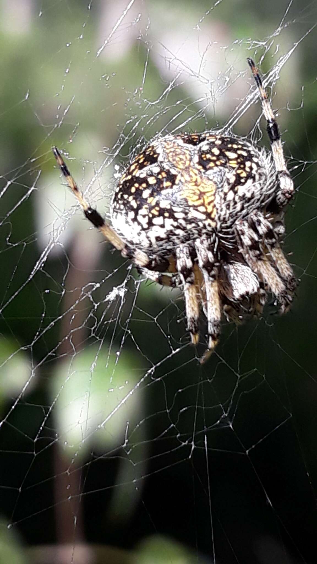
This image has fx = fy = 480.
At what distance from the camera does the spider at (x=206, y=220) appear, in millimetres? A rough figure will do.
34 mm
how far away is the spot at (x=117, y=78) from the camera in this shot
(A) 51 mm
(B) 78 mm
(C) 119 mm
A
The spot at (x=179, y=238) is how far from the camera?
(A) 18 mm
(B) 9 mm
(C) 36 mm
C
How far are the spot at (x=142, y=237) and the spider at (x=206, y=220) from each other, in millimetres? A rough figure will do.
5 mm
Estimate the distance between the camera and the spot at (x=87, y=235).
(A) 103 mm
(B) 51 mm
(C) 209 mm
B
